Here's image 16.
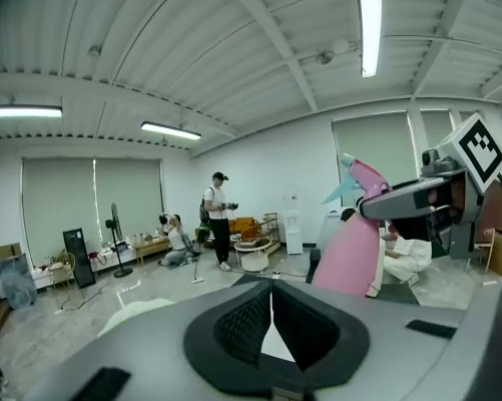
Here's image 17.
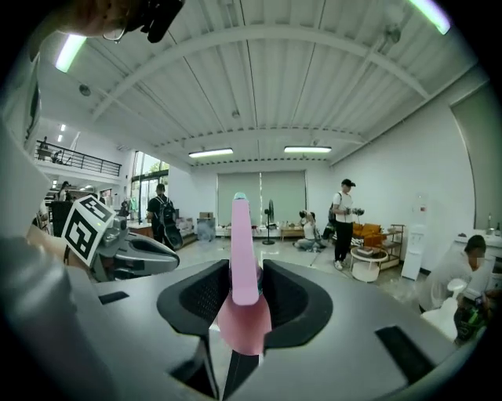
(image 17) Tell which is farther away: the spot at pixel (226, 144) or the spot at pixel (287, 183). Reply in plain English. the spot at pixel (287, 183)
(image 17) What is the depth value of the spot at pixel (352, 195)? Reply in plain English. The depth is 9.2 ft.
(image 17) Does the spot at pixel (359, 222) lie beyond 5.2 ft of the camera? Yep
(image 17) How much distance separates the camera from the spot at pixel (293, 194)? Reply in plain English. Approximately 13.5 ft.
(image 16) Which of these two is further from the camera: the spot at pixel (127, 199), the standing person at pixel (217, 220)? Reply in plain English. The spot at pixel (127, 199), I'd say.
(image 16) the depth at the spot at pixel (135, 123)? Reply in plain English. The depth is 7.9 ft.
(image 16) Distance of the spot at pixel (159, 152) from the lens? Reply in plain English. It's 12.0 ft away.
